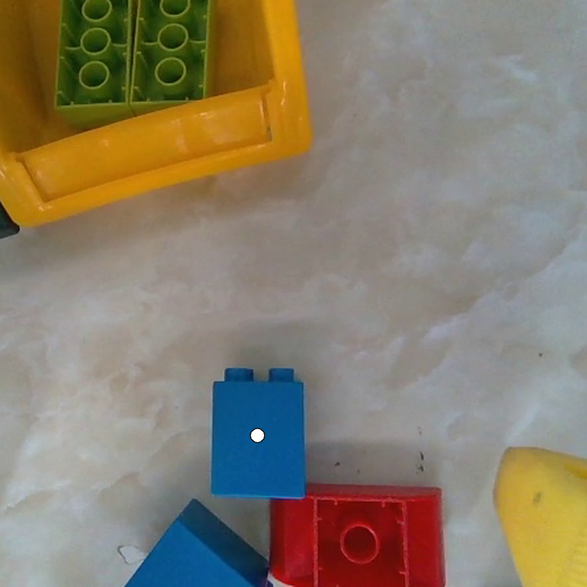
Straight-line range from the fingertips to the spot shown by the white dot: 0.086 m.
